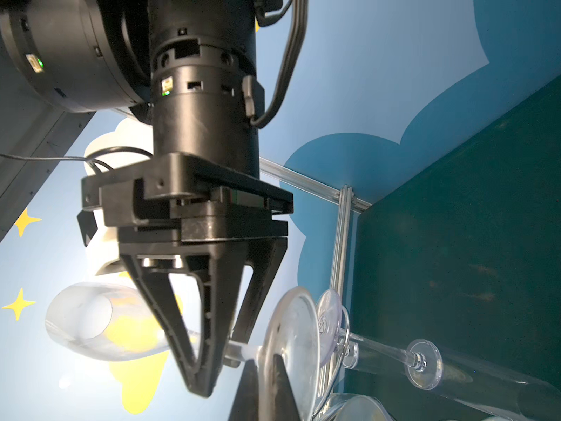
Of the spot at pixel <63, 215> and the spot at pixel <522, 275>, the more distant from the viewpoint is the spot at pixel <63, 215>.
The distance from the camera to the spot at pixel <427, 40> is 49.9 cm.
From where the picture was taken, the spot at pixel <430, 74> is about 54.5 cm away.
